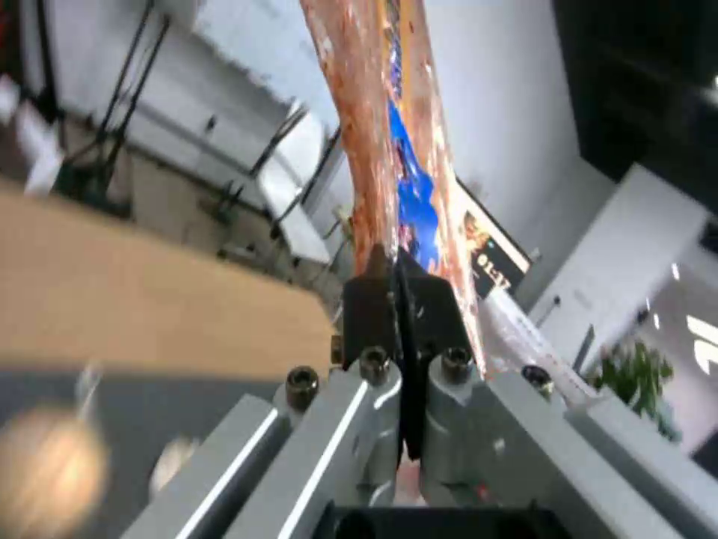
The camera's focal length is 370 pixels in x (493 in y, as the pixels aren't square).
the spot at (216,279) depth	2.3 ft
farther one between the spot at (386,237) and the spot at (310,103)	the spot at (310,103)
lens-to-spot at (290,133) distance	8.1 ft
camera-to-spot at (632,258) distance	13.4 ft
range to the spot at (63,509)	0.9 ft
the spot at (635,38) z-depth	12.4 ft
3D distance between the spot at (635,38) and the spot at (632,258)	5.8 ft
